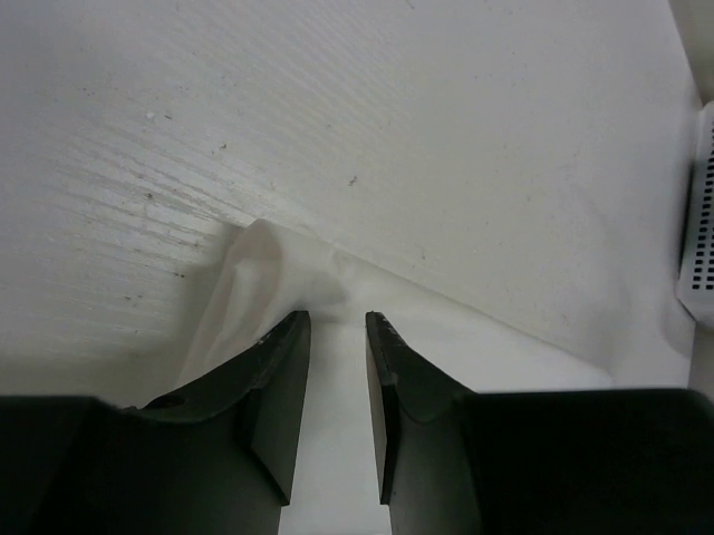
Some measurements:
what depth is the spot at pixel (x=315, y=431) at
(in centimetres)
17.0 cm
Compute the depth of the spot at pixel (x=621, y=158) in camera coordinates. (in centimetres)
38.5 cm
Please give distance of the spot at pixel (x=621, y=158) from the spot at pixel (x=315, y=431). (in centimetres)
37.4 cm
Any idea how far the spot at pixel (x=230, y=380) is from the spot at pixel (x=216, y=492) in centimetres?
2.8 cm
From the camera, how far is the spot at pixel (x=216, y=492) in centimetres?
6.1 cm
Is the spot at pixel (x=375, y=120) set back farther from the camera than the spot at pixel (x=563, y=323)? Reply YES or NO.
NO
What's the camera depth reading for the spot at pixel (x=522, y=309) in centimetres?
27.6 cm
